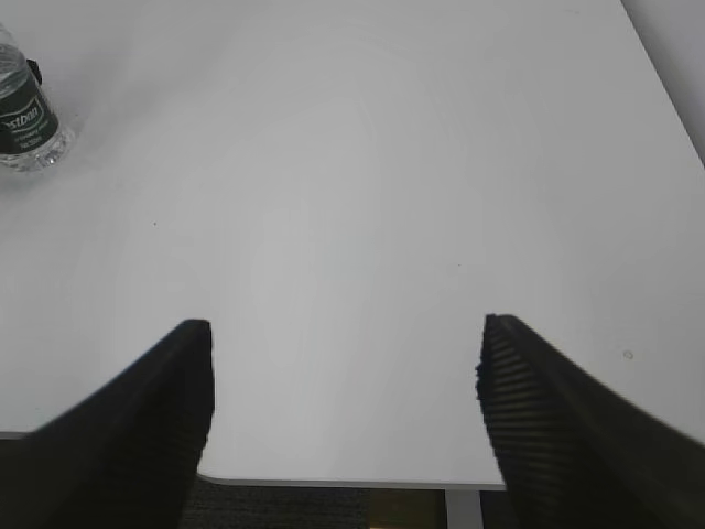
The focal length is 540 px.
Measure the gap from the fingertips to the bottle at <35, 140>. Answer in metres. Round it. roughly 0.43 metres
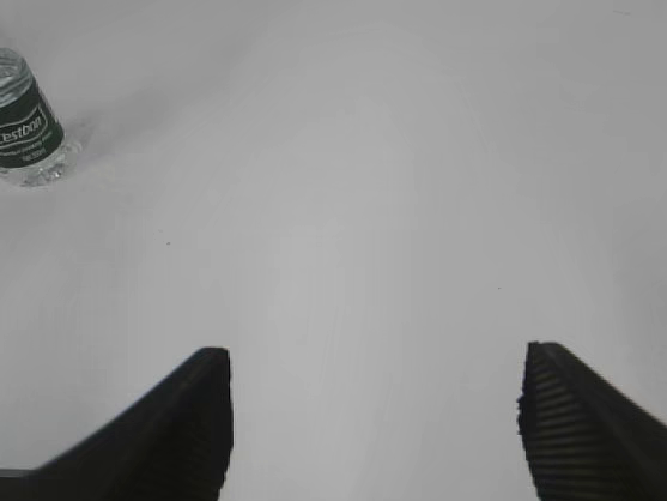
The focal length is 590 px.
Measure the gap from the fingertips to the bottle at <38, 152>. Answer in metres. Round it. roughly 0.43 metres
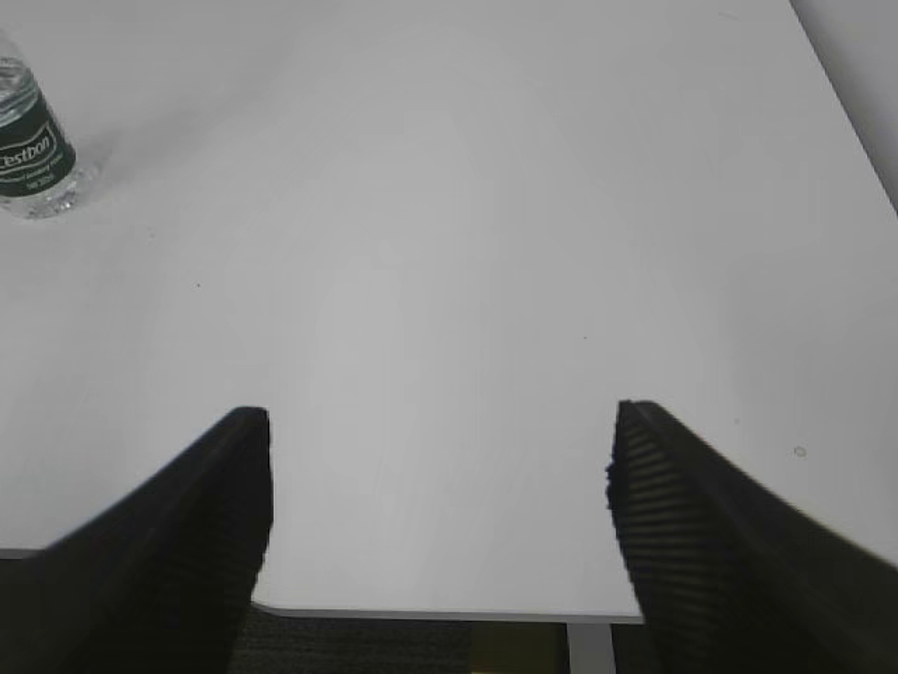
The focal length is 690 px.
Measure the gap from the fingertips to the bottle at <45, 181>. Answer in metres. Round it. roughly 0.43 metres
